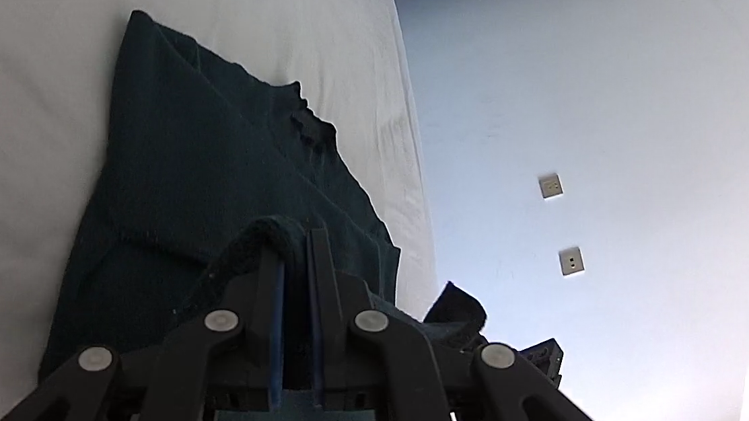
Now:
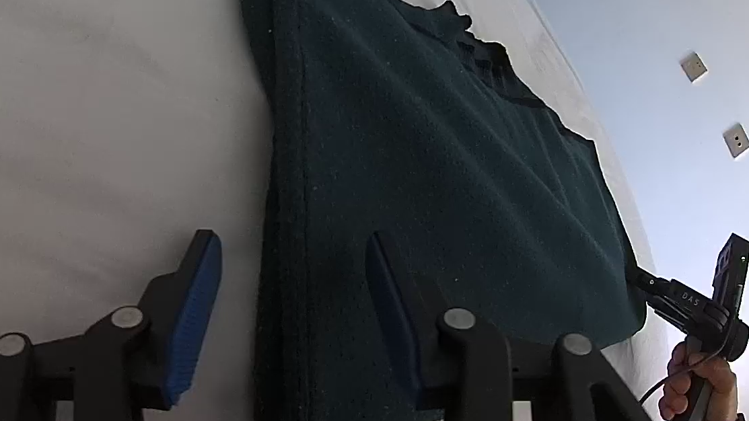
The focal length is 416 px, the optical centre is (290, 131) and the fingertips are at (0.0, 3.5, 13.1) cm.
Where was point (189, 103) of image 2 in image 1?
[57, 131]
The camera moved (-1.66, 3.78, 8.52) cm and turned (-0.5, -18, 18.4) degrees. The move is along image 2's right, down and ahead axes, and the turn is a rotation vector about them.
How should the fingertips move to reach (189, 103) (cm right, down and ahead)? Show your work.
In image 1: (57, 131)
Lens distortion: too large to triangulate
Depth ~ 14.6 cm
Right of the camera = (x - centre x) * depth / focal length = (189 - 290) * 14.6 / 416 = -3.5 cm
Down from the camera = (y - centre y) * depth / focal length = (103 - 131) * 14.6 / 416 = -1.0 cm
Offset = (right, down, depth) - fingertips = (-3.5, -1.0, 14.6) - (0.0, 3.5, 13.1) = (-3.5, -4.5, 1.5) cm
If I closed now, would that point be between the fingertips? no
